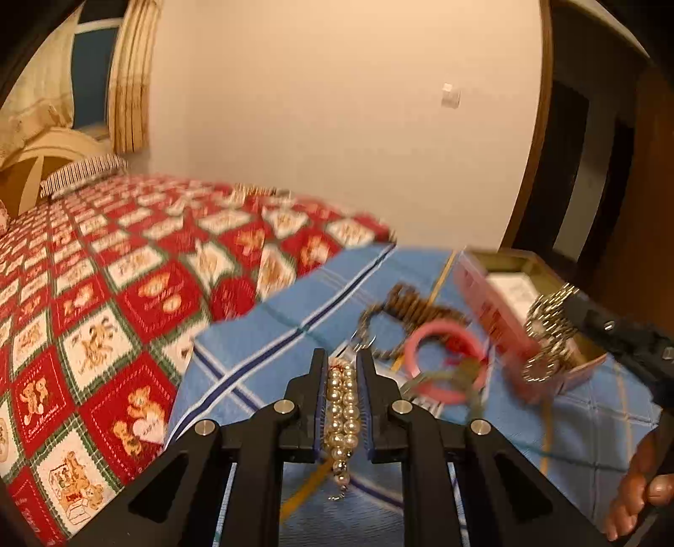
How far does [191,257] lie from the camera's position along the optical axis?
0.28m

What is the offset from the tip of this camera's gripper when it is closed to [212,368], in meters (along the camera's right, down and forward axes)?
(-0.084, 0.017, 0.021)

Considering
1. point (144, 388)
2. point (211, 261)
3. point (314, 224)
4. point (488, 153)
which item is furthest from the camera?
point (488, 153)

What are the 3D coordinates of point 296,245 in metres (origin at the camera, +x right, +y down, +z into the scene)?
(-0.059, -0.061, 0.349)

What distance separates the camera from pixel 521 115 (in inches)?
30.79

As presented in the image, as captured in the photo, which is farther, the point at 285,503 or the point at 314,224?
the point at 314,224

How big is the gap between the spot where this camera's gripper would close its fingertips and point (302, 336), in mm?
75

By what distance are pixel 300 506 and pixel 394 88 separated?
1.46 metres

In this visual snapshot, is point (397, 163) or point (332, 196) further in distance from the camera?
point (332, 196)

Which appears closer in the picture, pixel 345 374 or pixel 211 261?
pixel 345 374

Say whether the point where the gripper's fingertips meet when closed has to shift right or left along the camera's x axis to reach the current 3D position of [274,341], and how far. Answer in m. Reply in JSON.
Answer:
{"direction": "left", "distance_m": 0.049}

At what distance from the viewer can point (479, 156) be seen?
1.00m

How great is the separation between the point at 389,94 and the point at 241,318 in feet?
4.38

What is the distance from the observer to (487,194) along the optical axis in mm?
1078

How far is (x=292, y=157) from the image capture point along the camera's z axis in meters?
1.40

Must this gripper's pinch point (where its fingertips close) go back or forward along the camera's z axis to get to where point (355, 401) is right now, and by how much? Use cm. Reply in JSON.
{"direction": "back", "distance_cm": 2.5}

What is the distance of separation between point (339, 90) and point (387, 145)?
41.7 cm

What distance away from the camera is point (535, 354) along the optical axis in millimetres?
172

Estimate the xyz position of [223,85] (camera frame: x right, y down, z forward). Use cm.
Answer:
(-82.2, -145.1, 126.1)

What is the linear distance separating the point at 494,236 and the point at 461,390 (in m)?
1.27

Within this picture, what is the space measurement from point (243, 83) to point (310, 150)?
2.422 ft

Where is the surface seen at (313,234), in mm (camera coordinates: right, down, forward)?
(-40, -85, 389)

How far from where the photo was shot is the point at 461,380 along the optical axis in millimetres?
180

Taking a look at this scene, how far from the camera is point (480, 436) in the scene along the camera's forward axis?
0.06 metres

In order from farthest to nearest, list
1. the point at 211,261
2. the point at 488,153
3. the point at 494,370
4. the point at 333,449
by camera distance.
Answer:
the point at 488,153
the point at 211,261
the point at 494,370
the point at 333,449

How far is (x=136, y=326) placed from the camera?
189mm

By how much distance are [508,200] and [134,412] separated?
1.45 metres
